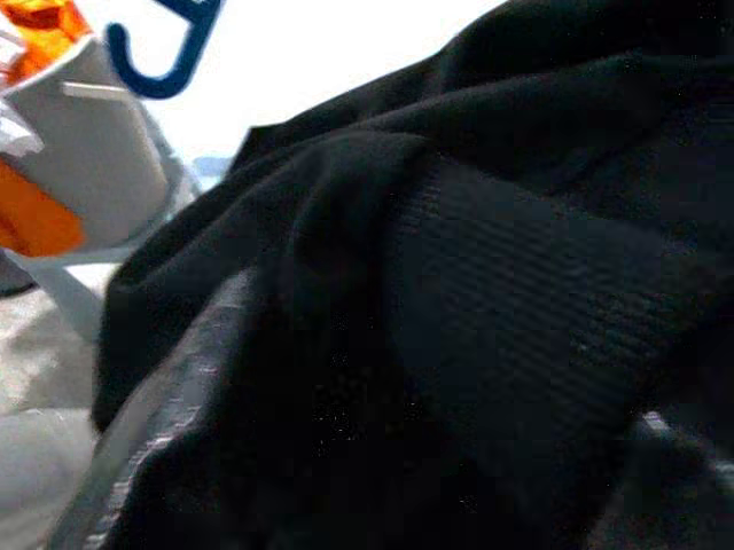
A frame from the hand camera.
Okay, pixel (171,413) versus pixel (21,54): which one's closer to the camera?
pixel (171,413)

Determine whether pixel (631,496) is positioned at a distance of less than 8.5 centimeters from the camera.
Yes

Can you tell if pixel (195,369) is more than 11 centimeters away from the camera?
No

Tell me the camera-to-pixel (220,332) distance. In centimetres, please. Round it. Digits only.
7

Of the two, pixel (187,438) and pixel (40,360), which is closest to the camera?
pixel (187,438)

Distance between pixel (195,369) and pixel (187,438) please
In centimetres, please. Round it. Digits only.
1

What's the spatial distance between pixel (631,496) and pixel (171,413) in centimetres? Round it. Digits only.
6

